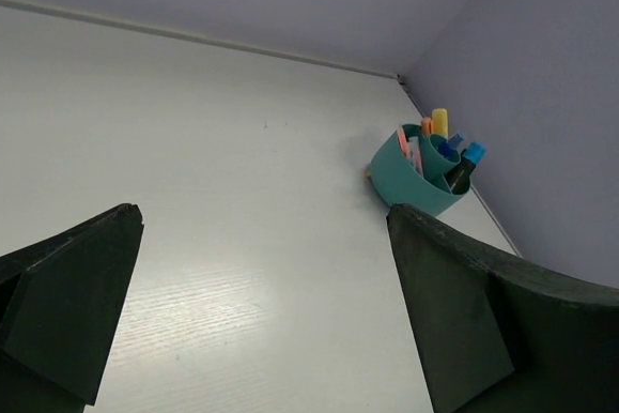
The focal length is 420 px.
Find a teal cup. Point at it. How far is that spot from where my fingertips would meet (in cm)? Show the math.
Where the fingertips would meet: at (263, 211), depth ≈ 14.9 cm
Teal cup: at (397, 181), depth ≈ 64.1 cm
Forward = object depth - fingertip depth = 64.1 - 14.9 = 49.2 cm
Right of the fingertips ≈ 18.5 cm
Down from the fingertips ≈ 0.8 cm
Straight-line distance = √(forward² + right² + down²) = √(49.2² + 18.5² + 0.8²) = 52.6 cm
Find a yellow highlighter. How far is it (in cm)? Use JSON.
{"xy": [439, 116], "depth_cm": 69.8}
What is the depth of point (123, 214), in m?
0.135
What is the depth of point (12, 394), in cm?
8.1
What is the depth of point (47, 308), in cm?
9.1
